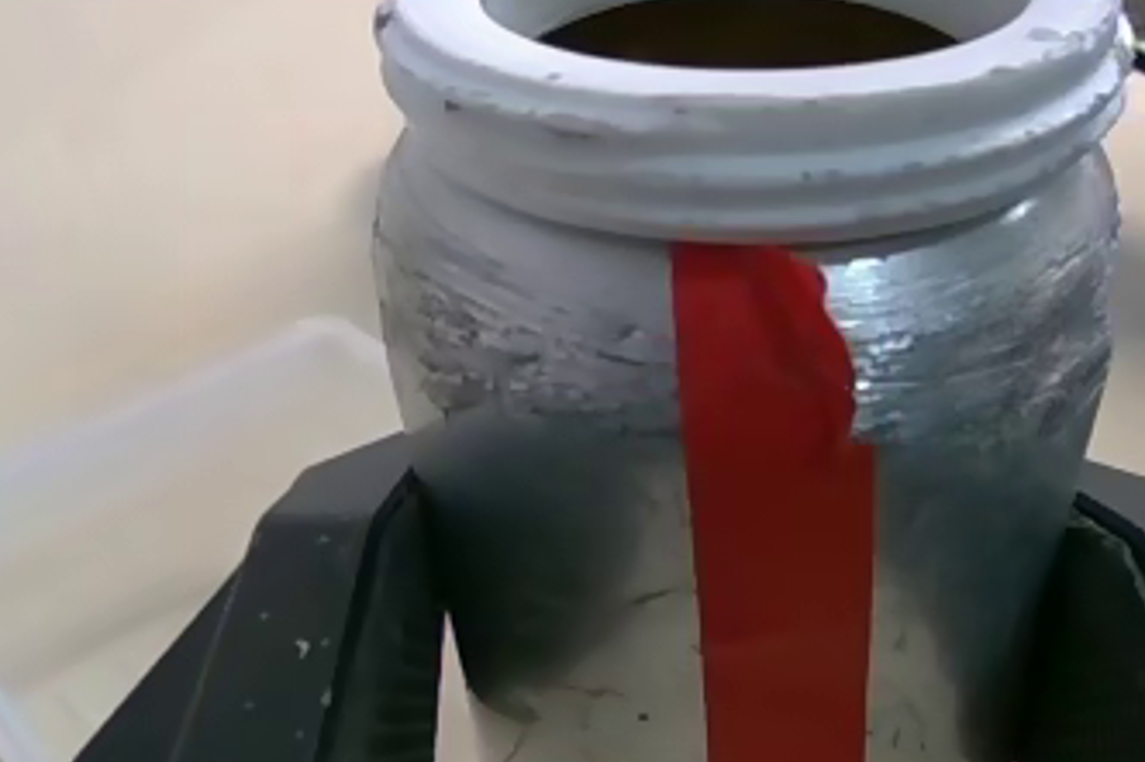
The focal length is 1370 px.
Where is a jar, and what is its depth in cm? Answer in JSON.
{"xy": [850, 70], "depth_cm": 6.6}
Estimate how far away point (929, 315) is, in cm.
6.7
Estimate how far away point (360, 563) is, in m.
0.076
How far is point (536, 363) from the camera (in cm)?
7.0
